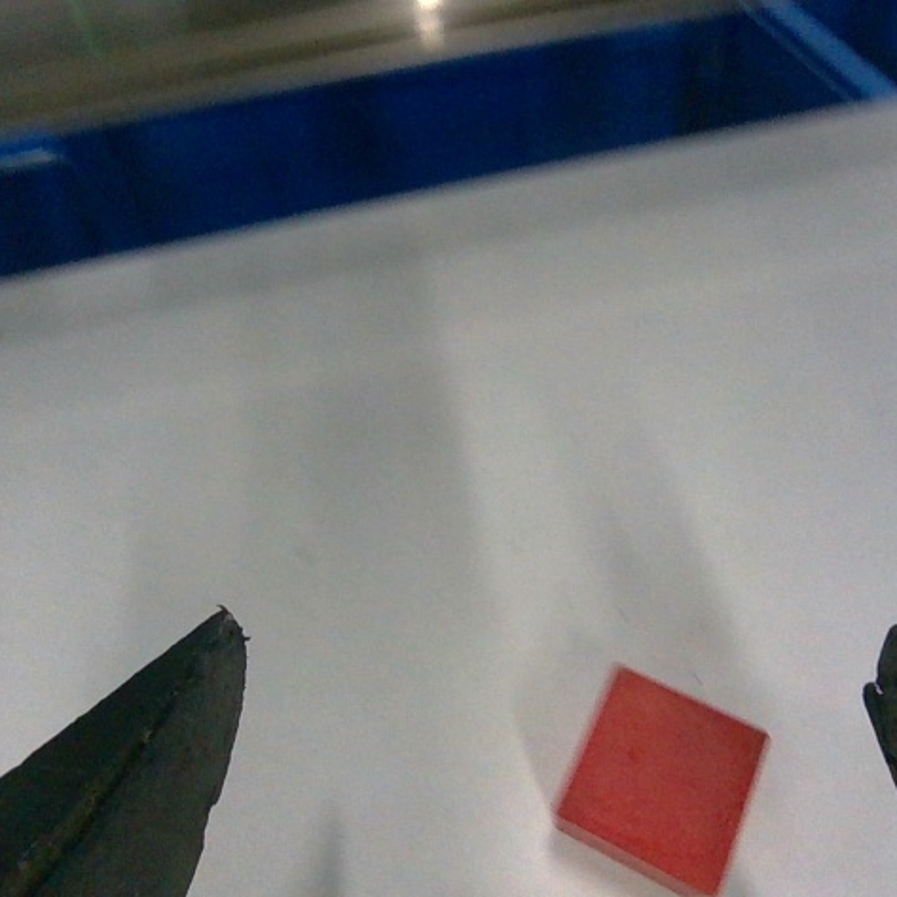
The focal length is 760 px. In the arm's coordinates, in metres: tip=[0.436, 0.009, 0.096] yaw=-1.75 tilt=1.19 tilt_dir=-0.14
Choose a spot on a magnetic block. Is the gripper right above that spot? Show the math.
Magnetic block: pixel (657, 791)
Spot straight below the gripper: (569, 819)
Error right in the picture ~ 0.020 m
Error up in the picture ~ 0.005 m
Picture right, in the arm's axes = (cos(yaw), sin(yaw)) = (cos(-1.75), sin(-1.75)) = (-0.178, -0.984)
Picture up, in the arm's axes = (-sin(yaw), cos(yaw)) = (0.984, -0.178)
Move = error right * picture right + error up * picture up = 0.020 * (-0.178, -0.984) + 0.005 * (0.984, -0.178) = (0.001, -0.021) m
New position = tip + move = (0.436, 0.009) + (0.001, -0.021) = (0.437, -0.012) m
Distance to move = sqrt(0.001**2 + (-0.021)**2) = 0.021 m
Lined up (within 0.02 m)? 0.021 >= 0.02, so no
